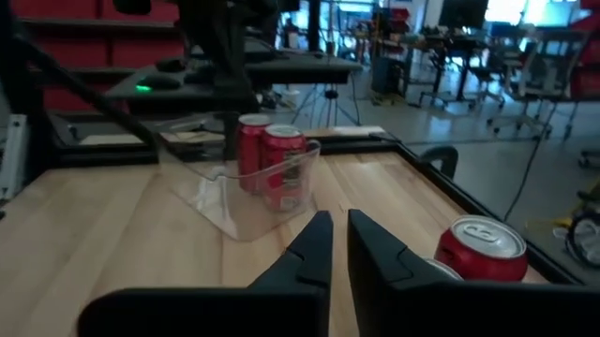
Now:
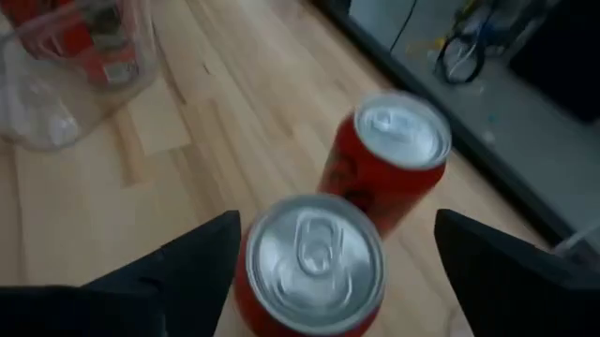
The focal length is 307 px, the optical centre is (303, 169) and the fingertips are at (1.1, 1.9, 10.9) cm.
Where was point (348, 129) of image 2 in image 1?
[447, 233]
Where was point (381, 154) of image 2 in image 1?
[470, 246]
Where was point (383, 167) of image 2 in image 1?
[473, 255]
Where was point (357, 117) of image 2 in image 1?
[453, 226]
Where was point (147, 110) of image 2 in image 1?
[300, 227]
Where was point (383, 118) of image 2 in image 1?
[472, 229]
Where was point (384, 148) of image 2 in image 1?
[473, 243]
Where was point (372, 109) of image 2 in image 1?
[463, 224]
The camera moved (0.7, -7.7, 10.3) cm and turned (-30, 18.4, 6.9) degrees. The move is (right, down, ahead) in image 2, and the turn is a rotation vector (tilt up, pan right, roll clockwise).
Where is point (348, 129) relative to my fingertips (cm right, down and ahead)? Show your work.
Same point in image 1: (447, 233)
Lens distortion: small
With the camera's turn undone = (447, 233) rotated by (30, -18.4, -6.9) degrees = (337, 57)
Shift in y = 57 - 129 = -72 px
Pixels from centre = 57 - 169 = -112 px
Depth = (focal length * move down - pixels from centre * move ahead) / shift = (307 * (-7.7) - (-112) * 10.3) / (-72) = (-2363.9 - (-1153.6)) / (-72) = -1210.3 / (-72) = 16.8 cm
Right of the camera = (x - centre x) * depth / focal length = (348 - 303) * 16.8 / 307 = 2.5 cm
Down from the camera = (y - centre y) * depth / focal length = (129 - 169) * 16.8 / 307 = -2.2 cm
Offset = (right, down, depth) - fingertips = (2.5, -2.2, 16.8) - (1.1, 1.9, 10.9) = (1.4, -4.1, 5.9) cm
Is that point where the fingertips would close? no
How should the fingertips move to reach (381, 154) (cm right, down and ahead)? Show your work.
Same point in image 1: (470, 246)
Lens distortion: small
With the camera's turn undone = (470, 246) rotated by (30, -18.4, -6.9) degrees = (356, 67)
Shift in y = 67 - 154 = -87 px
Pixels from centre = 67 - 169 = -102 px
Depth = (focal length * move down - pixels from centre * move ahead) / shift = (307 * (-7.7) - (-102) * 10.3) / (-87) = (-2363.9 - (-1050.6)) / (-87) = -1313.3 / (-87) = 15.1 cm
Right of the camera = (x - centre x) * depth / focal length = (381 - 303) * 15.1 / 307 = 3.8 cm
Down from the camera = (y - centre y) * depth / focal length = (154 - 169) * 15.1 / 307 = -0.7 cm
Offset = (right, down, depth) - fingertips = (3.8, -0.7, 15.1) - (1.1, 1.9, 10.9) = (2.7, -2.6, 4.2) cm
Is that point where the fingertips would close? no
